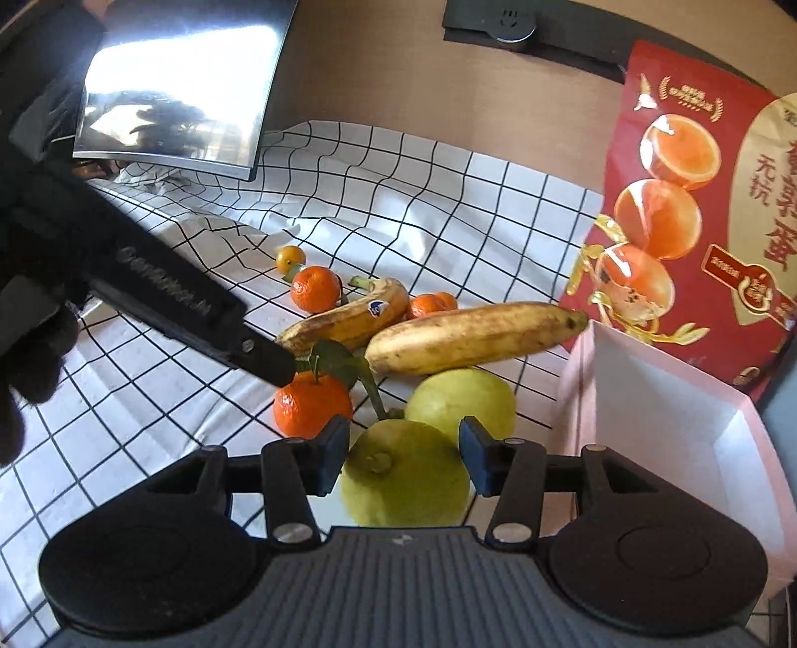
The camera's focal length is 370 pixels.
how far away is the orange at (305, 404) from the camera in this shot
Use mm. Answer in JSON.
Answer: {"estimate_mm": 196}
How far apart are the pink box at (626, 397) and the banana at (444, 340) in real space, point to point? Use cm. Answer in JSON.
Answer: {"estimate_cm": 20.4}
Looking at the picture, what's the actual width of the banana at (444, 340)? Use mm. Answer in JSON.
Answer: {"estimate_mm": 30}
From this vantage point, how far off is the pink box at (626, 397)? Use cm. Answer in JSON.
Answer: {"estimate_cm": 28.4}
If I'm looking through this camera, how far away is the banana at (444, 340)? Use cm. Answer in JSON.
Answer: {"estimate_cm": 19.8}
